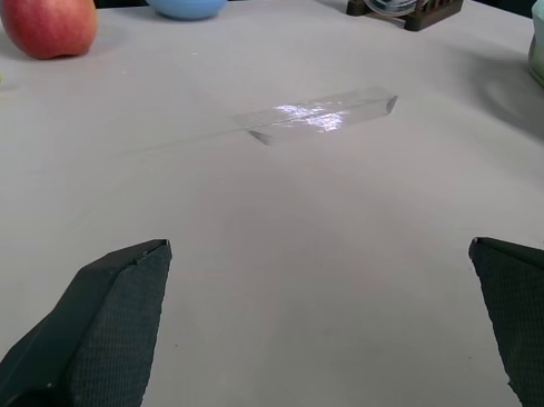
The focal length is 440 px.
Depth estimate for the spot at [9, 80], please. Use centimeters. Digits only.
40.8

The spot at [288, 405] is it farther from camera than the spot at [108, 270]? Reply YES or NO.
YES

what is distance of the spot at [522, 387] to the camera
Use centimeters. Digits only.
7.9

Which one's further back, the spot at [116, 375] or the spot at [373, 15]?
spot at [373, 15]

Is the spot at [101, 398] less than 10 centimeters out from the lens? Reply YES or NO.
YES

